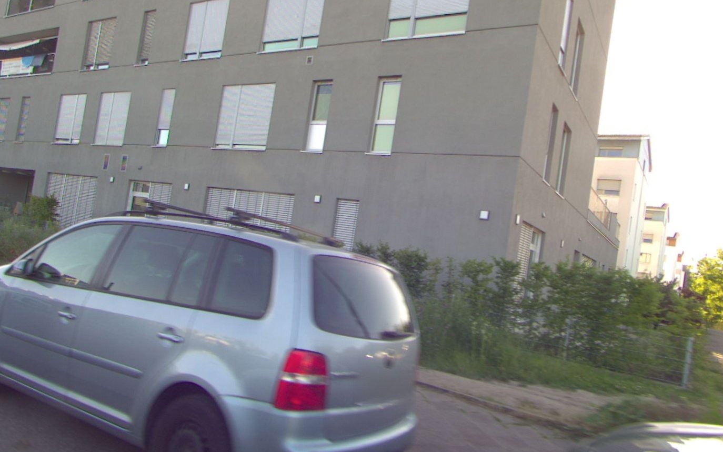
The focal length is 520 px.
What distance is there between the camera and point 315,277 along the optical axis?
2.94 meters

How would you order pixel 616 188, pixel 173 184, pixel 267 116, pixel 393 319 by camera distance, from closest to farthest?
pixel 393 319, pixel 267 116, pixel 173 184, pixel 616 188

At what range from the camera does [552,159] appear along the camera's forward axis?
1728cm

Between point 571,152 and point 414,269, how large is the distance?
10512 mm

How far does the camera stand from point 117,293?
357 centimetres

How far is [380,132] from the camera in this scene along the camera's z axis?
1703 cm

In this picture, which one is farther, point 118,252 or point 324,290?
point 118,252

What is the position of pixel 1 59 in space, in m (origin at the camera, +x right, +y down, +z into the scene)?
(-22.12, -9.86, 32.83)

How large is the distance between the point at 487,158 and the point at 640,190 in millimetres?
37924

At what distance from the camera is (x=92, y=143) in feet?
83.1

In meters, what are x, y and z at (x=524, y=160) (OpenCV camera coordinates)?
(4.54, -1.76, 14.46)

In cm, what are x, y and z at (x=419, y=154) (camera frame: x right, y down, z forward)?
(176, -206, 1582)

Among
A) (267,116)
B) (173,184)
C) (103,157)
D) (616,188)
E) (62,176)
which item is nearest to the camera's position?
(267,116)

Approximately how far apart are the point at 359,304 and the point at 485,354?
5629 mm

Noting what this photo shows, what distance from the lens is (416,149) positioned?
15865 mm

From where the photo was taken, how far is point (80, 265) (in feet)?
12.8

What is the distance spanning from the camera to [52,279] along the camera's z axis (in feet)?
13.2

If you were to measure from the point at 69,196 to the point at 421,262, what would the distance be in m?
21.1

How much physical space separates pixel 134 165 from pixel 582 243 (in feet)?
66.9

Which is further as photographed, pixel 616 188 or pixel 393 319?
pixel 616 188

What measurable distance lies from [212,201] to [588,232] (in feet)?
55.9

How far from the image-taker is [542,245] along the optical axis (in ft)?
57.4

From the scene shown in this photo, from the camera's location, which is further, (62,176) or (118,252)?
(62,176)
